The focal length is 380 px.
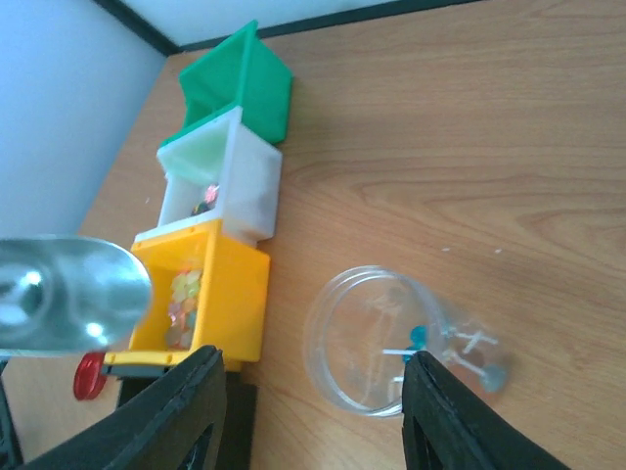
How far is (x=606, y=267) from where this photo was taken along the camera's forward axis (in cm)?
21.6

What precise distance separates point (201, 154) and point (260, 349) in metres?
0.231

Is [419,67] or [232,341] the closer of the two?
[232,341]

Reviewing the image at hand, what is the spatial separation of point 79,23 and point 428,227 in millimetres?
779

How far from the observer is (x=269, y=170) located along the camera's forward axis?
404 millimetres

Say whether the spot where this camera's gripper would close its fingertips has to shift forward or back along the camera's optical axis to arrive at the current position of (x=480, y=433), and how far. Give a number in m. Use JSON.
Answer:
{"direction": "back", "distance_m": 0.039}

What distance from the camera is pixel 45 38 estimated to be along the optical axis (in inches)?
26.94

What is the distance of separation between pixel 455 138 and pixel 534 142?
0.193ft

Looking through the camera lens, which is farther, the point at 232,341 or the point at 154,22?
the point at 154,22

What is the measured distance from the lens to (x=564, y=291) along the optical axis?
0.225 meters

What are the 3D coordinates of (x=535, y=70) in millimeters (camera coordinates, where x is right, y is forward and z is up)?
(167, 284, 123)

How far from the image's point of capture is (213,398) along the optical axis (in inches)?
3.28

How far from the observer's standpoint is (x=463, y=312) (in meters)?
0.256

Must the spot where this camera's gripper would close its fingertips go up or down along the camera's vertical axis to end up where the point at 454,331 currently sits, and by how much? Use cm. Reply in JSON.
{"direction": "down", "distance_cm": 3.1}

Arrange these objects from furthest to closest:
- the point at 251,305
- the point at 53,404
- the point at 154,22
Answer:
the point at 154,22
the point at 53,404
the point at 251,305

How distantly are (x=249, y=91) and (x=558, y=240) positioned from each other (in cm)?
30.2

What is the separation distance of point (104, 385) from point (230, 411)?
11.06 inches

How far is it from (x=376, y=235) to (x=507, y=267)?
10.5 centimetres

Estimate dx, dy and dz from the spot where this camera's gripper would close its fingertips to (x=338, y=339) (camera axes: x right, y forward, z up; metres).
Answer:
(0.019, 0.211, -0.050)

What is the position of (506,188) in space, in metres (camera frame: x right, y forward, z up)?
(0.135, 0.267, 0.032)

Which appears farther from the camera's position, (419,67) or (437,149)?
(419,67)

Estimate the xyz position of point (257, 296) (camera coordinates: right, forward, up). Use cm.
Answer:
(-5.2, 35.8, -5.8)

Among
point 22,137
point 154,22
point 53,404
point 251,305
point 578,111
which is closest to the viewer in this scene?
point 578,111

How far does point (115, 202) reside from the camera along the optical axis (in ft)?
2.242

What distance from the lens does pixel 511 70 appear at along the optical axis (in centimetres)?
29.7

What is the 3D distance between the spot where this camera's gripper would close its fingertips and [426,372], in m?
0.029

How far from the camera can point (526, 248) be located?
24.6cm
